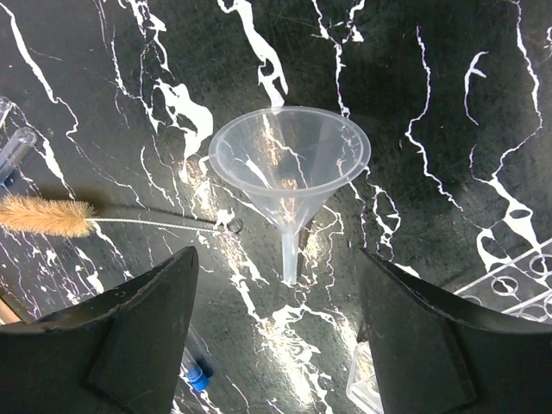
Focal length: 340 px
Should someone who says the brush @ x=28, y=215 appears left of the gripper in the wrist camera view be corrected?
No

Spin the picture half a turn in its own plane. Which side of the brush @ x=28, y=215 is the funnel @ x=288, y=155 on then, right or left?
Left

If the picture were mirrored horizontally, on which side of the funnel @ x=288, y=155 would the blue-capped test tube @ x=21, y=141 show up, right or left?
Right

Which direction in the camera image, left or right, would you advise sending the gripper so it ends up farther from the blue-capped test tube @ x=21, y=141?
Right

